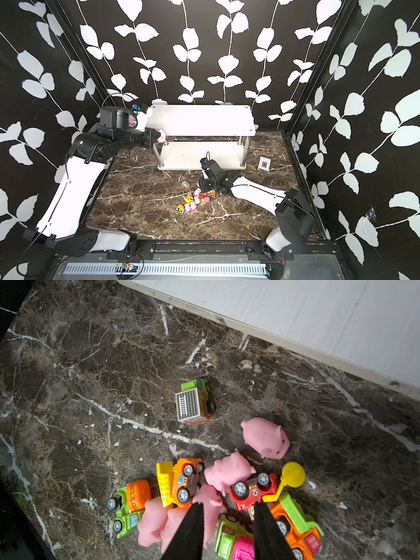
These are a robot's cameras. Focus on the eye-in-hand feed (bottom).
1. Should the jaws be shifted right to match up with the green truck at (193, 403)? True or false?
false
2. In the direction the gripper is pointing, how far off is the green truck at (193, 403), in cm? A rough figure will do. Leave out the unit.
11
